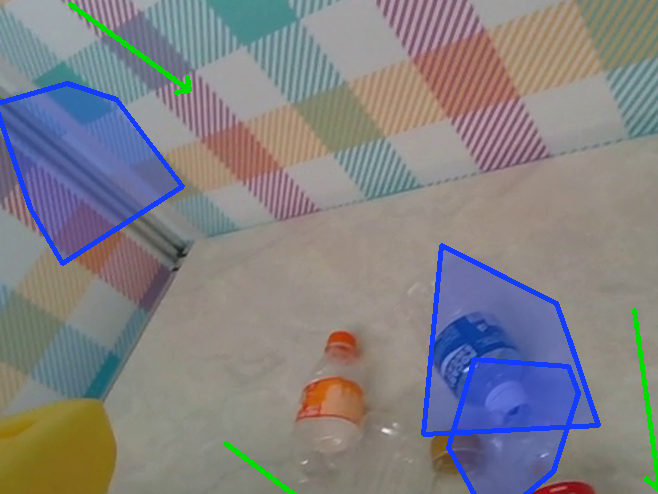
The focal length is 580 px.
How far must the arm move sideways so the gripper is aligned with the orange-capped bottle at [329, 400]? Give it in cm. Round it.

6 cm to the left

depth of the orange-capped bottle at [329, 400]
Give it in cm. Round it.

51 cm

